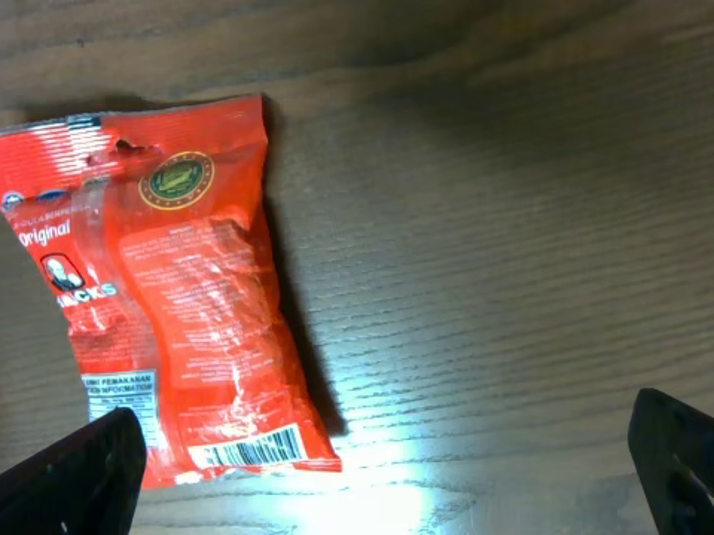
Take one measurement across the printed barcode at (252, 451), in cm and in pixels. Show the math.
True span ≈ 4.2 cm
Edges: (197, 465), (300, 441)
Span in the image = √((300 - 197)² + (465 - 441)²) = 106 px
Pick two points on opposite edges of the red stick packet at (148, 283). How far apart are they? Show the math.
True span ≈ 15.2 cm
Edges: (112, 113), (191, 482)
Span in the image = √((191 - 112)² + (482 - 113)²) = 377 px
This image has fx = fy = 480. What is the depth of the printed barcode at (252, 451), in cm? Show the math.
Depth = focal length × true span / span in the image = 480 × 4.2 / 106 = 19.0 cm
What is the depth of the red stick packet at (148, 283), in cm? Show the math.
Depth = focal length × true span / span in the image = 480 × 15.2 / 377 = 19.4 cm
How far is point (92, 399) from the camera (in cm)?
19.7
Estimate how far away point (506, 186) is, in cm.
20.2
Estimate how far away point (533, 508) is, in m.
0.221
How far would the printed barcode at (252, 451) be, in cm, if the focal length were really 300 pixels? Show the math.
Depth = focal length × true span / span in the image = 300 × 4.2 / 106 = 11.9 cm
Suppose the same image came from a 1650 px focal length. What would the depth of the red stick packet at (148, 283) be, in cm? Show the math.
Depth = focal length × true span / span in the image = 1650 × 15.2 / 377 = 66.5 cm
